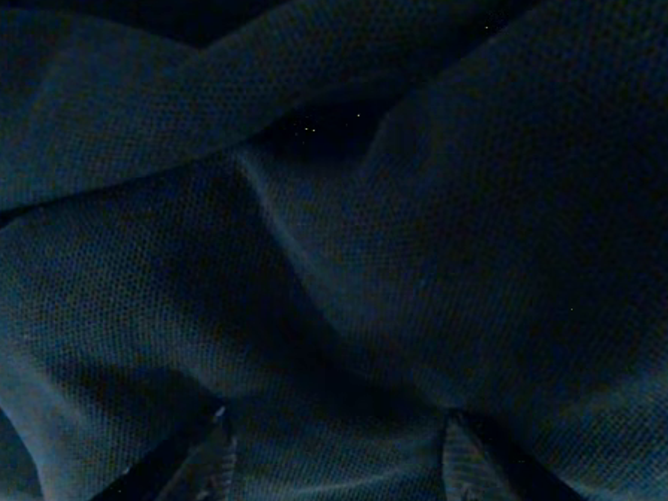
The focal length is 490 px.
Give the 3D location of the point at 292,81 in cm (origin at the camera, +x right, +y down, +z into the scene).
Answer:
(-0.6, -2.6, 7.4)

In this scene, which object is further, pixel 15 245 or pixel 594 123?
pixel 15 245

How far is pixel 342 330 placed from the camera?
3.48 inches

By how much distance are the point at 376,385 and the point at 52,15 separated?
9.3 cm

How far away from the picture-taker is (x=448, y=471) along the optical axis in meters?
0.094

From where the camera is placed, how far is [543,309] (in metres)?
0.075

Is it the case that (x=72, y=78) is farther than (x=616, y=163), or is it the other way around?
(x=72, y=78)

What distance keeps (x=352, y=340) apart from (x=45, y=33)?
0.081m

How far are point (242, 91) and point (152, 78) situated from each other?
16 mm

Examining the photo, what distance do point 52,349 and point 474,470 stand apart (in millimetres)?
79

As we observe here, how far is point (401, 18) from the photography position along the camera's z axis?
6.7 cm

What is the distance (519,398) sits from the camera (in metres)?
0.082

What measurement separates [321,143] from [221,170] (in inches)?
0.73

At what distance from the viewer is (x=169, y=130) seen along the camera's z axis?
7.9 centimetres

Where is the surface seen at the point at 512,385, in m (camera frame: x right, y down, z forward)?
(0.030, 0.023, 0.082)

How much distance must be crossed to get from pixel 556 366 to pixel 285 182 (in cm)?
5.3

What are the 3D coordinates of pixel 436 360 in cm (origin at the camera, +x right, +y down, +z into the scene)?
(1.8, 1.9, 8.4)

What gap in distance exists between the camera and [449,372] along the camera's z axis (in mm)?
85

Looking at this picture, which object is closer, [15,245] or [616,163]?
[616,163]

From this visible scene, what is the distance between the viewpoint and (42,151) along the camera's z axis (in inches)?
3.37

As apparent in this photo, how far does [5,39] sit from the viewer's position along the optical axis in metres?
0.091
